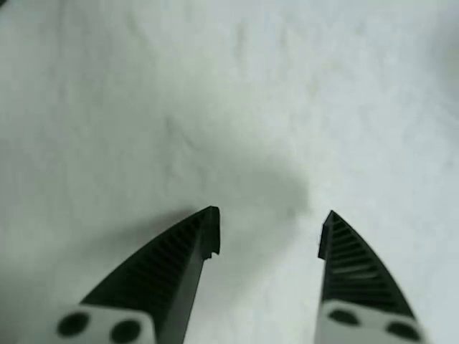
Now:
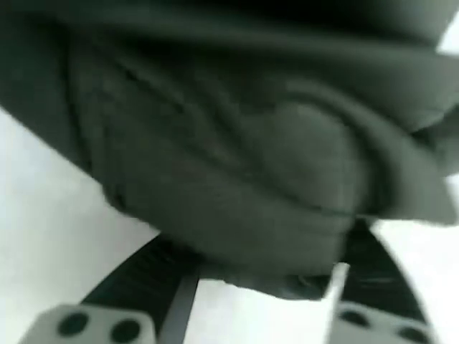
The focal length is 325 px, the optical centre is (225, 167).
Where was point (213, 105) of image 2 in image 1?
out of view
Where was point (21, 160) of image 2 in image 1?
out of view
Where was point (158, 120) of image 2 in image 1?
out of view
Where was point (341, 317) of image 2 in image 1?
on the gripper
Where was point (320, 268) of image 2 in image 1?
out of view
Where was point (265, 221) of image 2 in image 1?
out of view
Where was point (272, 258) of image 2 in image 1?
out of view
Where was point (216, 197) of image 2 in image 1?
out of view
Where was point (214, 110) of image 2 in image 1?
out of view
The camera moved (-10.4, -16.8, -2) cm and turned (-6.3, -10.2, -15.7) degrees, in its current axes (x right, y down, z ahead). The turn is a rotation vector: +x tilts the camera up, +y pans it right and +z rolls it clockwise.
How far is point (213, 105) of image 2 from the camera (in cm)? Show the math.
Same point in image 1: out of view, so can't triangulate
Depth ≈ 11.1 cm
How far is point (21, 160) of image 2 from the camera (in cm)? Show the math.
Same point in image 1: out of view, so can't triangulate
Depth ≈ 13.9 cm
